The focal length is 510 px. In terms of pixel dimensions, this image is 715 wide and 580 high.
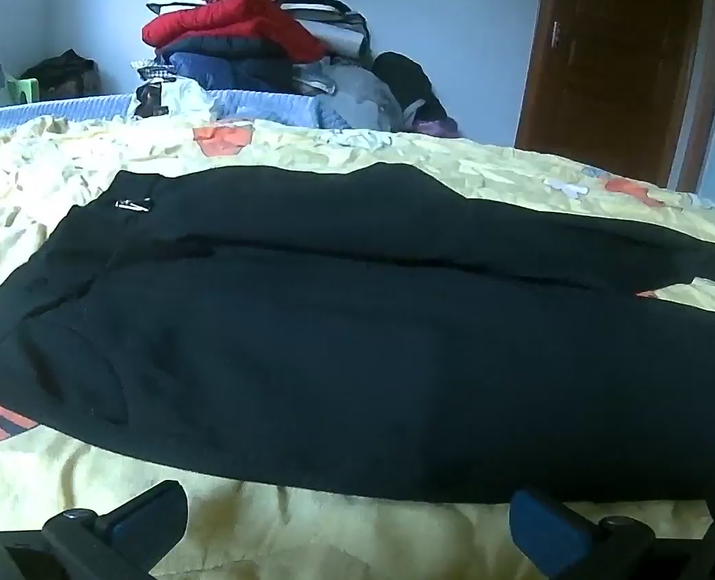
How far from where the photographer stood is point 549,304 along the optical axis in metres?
0.292

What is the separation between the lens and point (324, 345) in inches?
9.18

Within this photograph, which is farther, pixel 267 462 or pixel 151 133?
pixel 151 133

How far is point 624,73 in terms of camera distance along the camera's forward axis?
2172 millimetres

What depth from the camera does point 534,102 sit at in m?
2.310

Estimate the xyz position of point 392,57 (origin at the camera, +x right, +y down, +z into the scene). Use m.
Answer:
(0.160, -1.111, 2.264)

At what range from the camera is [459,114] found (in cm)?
241.5

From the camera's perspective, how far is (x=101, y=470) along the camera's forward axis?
16.0 centimetres

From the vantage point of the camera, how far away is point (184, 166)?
506 mm

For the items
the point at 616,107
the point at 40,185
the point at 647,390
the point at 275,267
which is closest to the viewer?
the point at 647,390

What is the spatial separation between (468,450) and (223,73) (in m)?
1.779

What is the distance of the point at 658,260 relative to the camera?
37.8 cm

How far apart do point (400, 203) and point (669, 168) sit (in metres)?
2.556

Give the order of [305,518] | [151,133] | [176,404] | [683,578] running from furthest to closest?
[151,133] > [176,404] > [305,518] > [683,578]

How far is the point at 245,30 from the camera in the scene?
1.627m

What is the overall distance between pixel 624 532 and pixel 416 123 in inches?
88.06

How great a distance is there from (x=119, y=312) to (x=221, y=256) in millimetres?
87

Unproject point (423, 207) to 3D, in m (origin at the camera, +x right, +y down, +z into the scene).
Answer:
(0.044, -0.056, 0.342)

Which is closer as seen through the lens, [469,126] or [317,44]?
[317,44]

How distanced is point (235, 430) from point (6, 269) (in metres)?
0.232

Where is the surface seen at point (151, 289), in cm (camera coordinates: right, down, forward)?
(-11.4, -0.3, 27.0)

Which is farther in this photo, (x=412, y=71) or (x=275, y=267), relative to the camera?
(x=412, y=71)

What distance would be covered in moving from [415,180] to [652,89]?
251.9 centimetres
